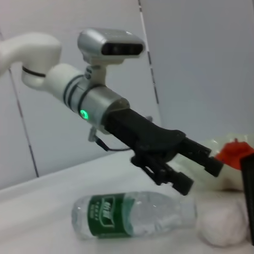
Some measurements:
> How long is the bottle at pixel (131,214)? A rough figure will do. Answer in a sentence.
Tip to tip, the bottle at pixel (131,214) measures about 175 mm.
> Camera distance of the bottle at pixel (131,214)? A rough figure will do. Answer in a sentence.
The z-distance from the camera to the bottle at pixel (131,214) is 434 mm.
> Verify: width of the bottle at pixel (131,214) > 80 mm? Reply YES or NO.
NO.
